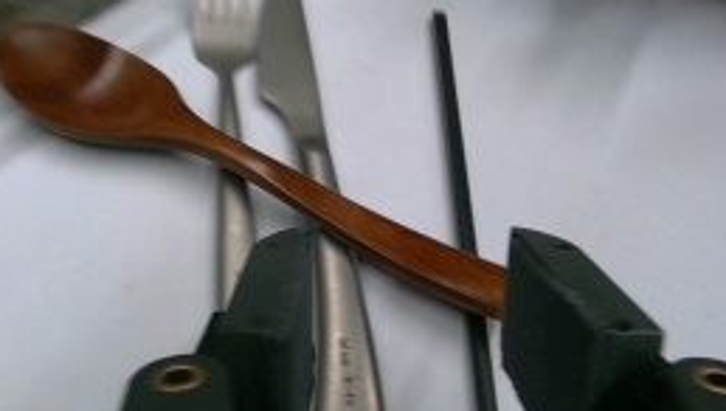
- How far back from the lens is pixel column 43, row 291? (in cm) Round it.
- 16 centimetres.
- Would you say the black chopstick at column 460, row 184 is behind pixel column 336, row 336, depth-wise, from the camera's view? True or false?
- True.
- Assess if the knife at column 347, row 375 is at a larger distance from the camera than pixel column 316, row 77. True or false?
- False.
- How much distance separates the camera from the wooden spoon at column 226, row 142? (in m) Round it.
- 0.18 metres.
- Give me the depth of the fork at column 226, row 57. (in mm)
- 231 millimetres.
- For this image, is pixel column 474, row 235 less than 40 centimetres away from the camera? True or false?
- True.
